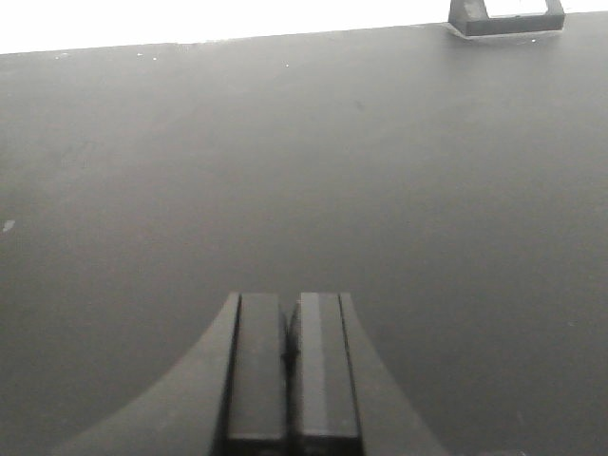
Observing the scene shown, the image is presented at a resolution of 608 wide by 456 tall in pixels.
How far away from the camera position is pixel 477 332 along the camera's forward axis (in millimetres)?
265

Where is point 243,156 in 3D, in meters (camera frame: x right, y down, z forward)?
(-0.049, -0.050, 0.461)

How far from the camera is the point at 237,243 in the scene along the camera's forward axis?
0.348m

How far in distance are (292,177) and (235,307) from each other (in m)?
0.318

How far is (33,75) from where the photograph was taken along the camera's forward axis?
717 mm

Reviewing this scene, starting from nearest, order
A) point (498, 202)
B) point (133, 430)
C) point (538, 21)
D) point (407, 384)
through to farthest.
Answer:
point (133, 430)
point (407, 384)
point (498, 202)
point (538, 21)

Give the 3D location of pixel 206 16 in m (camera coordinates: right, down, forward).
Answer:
(-0.152, -0.334, 0.827)

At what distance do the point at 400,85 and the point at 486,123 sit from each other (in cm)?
13.9

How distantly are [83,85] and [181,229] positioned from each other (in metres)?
0.409

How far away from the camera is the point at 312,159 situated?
0.447m

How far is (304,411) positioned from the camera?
7.7 centimetres

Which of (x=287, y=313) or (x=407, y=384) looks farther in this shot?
(x=287, y=313)

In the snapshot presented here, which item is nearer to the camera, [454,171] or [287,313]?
[287,313]

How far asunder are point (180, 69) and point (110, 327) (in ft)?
1.636

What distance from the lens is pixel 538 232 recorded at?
33.6cm

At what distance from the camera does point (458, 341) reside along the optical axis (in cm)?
26.1

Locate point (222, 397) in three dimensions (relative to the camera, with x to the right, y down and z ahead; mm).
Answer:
(-11, 31, 76)

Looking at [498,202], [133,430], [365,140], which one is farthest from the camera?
[365,140]

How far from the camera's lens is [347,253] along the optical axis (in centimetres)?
32.9

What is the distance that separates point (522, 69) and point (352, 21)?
13.84 inches

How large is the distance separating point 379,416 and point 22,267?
1.112ft

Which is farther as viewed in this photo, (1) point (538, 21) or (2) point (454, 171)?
(1) point (538, 21)

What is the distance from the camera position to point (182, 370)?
3.32 inches
